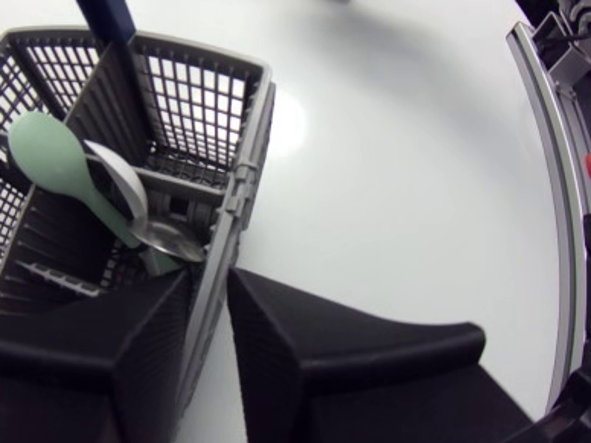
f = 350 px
The spot at (x=316, y=102) is at a depth of 28 centimetres.
As for the spot at (x=309, y=268) and the spot at (x=313, y=317), the farther away is the spot at (x=309, y=268).
The range offset of the spot at (x=345, y=3) beyond the spot at (x=404, y=277) is 8 centimetres.
The depth of the spot at (x=328, y=209) is 25 centimetres.
